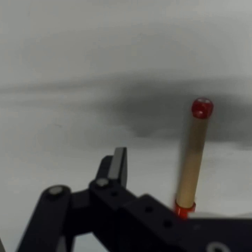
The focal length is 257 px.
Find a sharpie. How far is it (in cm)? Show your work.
Location: (193, 161)
Edge pixels: (181, 155), (202, 159)
Size in pixels = sqrt((202 - 181)^2 + (159 - 155)^2) = 21 px
True size: about 1.6 cm
Depth = focal length * true size / size in pixels = 257 * 1.6 / 21 = 19.6 cm
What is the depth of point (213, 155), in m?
0.196
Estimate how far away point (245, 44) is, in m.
0.161
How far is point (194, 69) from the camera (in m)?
0.172
